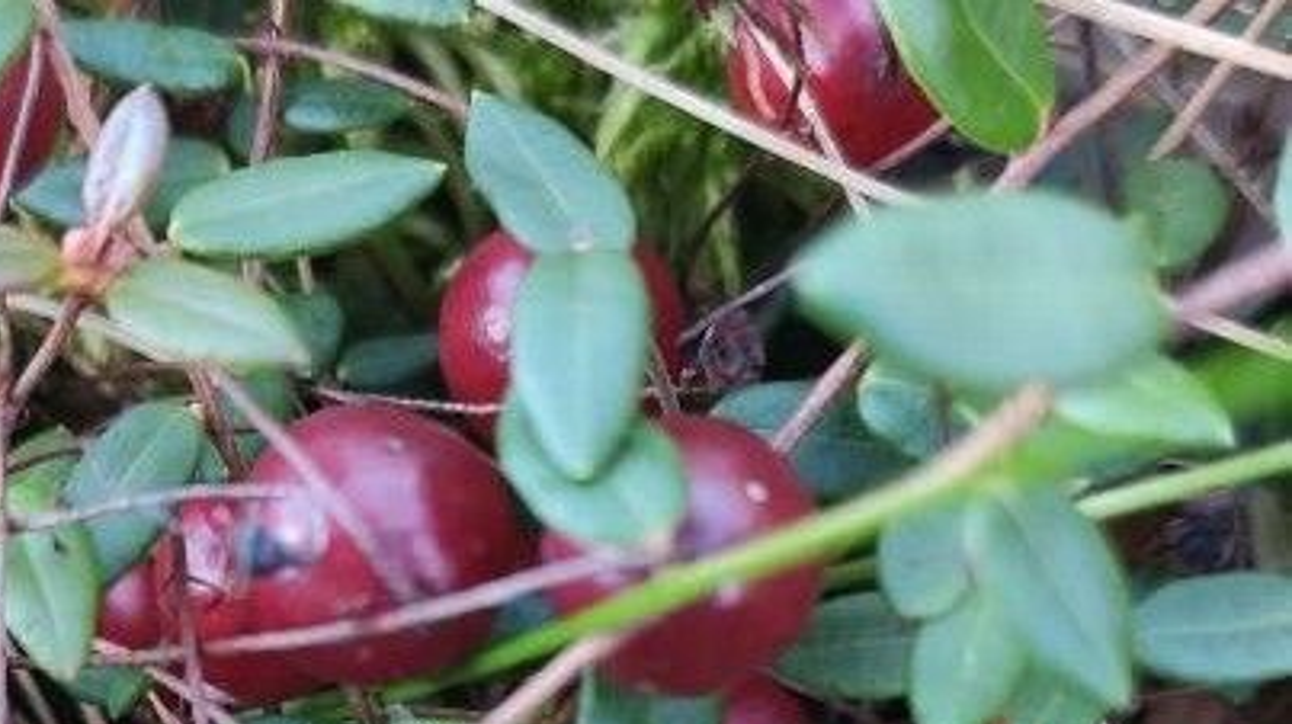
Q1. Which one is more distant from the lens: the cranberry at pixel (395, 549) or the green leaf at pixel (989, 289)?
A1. the cranberry

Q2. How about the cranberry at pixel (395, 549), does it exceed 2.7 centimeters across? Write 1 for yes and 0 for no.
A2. 0

